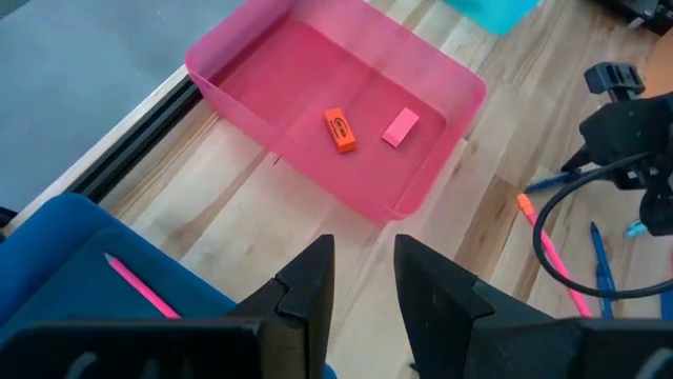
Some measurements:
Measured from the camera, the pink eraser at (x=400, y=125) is 15.4 in away.
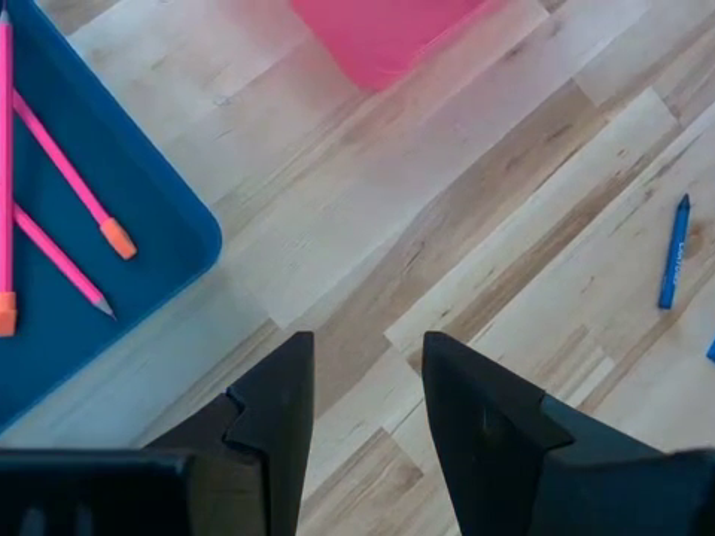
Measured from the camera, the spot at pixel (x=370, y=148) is 12.8 in away.
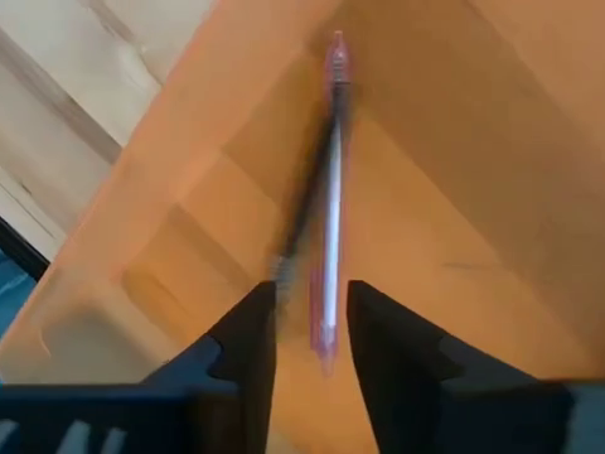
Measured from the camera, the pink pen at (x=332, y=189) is 6.3 in away.
